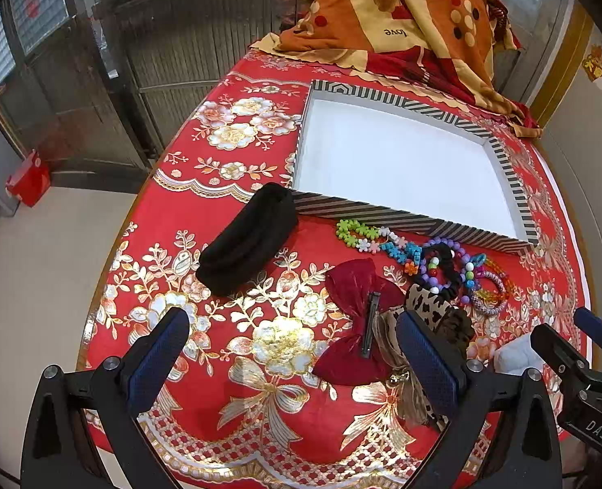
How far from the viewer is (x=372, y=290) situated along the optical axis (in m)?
0.208

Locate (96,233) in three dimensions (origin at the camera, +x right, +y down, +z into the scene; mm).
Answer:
(-1199, -63, 1110)

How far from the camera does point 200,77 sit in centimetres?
75.5

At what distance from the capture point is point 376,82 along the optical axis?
1.327 feet

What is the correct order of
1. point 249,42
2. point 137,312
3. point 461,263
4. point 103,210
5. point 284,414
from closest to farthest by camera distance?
point 284,414 → point 137,312 → point 461,263 → point 249,42 → point 103,210

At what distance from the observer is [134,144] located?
99.4 cm

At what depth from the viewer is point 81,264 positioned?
3.348 feet

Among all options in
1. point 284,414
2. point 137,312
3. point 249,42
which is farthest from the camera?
point 249,42

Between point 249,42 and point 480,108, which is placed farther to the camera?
point 249,42

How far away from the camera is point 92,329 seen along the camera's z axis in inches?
6.81

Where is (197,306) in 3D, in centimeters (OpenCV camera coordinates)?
(-9.2, 5.6, 20.5)

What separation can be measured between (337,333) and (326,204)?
0.114 m

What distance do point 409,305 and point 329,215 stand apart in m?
0.114

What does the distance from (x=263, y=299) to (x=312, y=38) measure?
57.4cm

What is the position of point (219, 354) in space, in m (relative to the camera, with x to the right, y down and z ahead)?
(-0.068, 0.093, 0.188)

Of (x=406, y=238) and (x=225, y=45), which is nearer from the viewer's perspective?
(x=406, y=238)

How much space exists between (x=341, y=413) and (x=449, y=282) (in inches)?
6.42

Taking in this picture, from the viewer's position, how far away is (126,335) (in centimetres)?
18.3

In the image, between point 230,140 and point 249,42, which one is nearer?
point 230,140

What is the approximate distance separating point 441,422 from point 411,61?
2.174 ft

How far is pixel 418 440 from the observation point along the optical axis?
0.157 meters

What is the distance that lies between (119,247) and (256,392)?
194 mm

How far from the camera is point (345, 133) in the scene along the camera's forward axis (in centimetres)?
31.2
